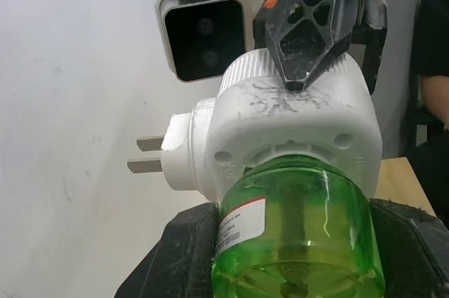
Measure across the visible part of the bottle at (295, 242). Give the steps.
Real span ≈ 3.6 cm
Opposite edges: (217, 242), (375, 242)
Span in pixels = 375 - 217 = 158 px
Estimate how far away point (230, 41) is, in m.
0.182
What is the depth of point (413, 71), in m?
0.891
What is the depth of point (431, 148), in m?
0.900
